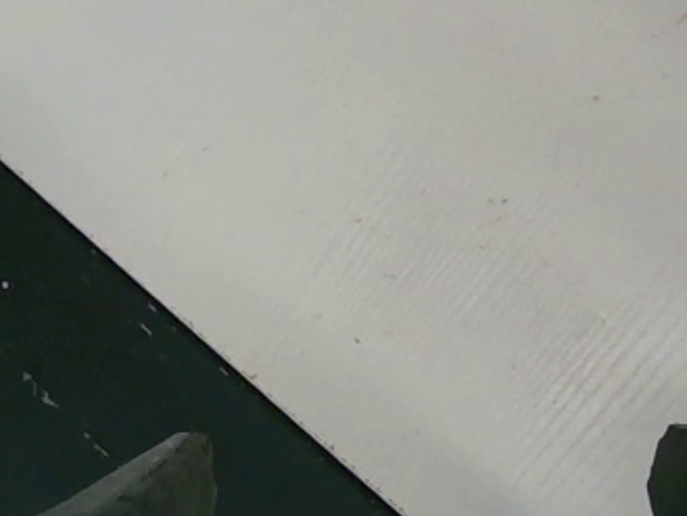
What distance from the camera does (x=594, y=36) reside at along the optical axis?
1.160 ft

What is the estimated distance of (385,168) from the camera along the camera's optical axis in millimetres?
373

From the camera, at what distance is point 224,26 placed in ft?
1.354

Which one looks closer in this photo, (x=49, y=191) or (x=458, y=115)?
(x=458, y=115)

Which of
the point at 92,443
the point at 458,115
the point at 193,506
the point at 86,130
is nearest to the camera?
the point at 193,506

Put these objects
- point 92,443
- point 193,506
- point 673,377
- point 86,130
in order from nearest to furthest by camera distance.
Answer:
point 193,506
point 673,377
point 92,443
point 86,130

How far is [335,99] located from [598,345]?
0.151 metres

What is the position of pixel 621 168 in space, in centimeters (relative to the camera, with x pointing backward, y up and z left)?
(-33.9, 3.4, -10.7)

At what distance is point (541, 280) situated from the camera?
0.341 metres

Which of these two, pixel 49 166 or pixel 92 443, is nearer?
pixel 92 443

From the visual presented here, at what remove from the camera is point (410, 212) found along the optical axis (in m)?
0.366

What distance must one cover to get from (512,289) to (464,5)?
12.0 cm

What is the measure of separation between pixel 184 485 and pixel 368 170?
0.831ft

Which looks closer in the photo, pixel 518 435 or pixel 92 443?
pixel 518 435

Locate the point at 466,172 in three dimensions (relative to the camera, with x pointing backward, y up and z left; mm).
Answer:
(-360, 34, -50)

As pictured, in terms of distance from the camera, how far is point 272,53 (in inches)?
15.82

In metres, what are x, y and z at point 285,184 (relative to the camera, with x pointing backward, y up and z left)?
(-0.387, 0.030, 0.023)

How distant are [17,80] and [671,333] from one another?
1.044 ft

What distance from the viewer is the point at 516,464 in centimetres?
33.0

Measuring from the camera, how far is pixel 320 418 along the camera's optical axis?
36.1 cm

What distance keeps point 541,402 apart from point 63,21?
28.3 cm

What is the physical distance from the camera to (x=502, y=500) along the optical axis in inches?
12.97

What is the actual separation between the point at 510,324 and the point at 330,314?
7.4 cm
